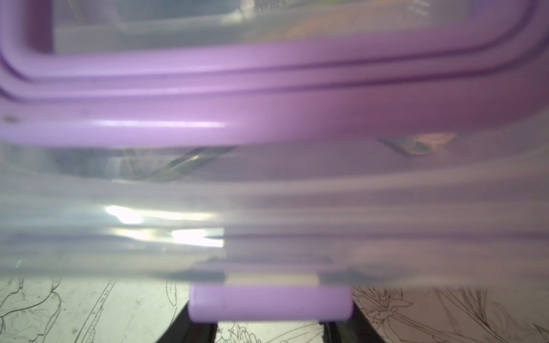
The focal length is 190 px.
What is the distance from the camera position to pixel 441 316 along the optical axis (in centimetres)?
13.1

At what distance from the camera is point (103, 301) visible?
15.2 centimetres

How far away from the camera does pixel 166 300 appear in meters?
0.15

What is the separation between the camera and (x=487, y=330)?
0.419 feet

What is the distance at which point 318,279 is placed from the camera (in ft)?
0.42

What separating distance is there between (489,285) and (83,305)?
0.983 ft

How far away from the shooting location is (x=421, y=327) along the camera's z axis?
0.13m

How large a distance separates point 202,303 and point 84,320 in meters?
0.17

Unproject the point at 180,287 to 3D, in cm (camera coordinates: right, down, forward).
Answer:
(-6.9, 8.5, 14.9)

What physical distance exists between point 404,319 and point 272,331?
0.302 ft

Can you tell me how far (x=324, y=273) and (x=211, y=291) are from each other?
0.318 feet

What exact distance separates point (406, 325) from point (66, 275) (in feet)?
0.86

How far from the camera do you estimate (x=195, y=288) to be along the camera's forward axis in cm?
6.5

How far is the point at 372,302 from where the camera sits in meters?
0.14

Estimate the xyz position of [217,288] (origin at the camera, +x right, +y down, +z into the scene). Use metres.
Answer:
(-0.017, 0.037, 0.064)

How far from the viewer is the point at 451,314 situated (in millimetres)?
131

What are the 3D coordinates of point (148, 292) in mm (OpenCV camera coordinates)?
(-95, 90, 150)
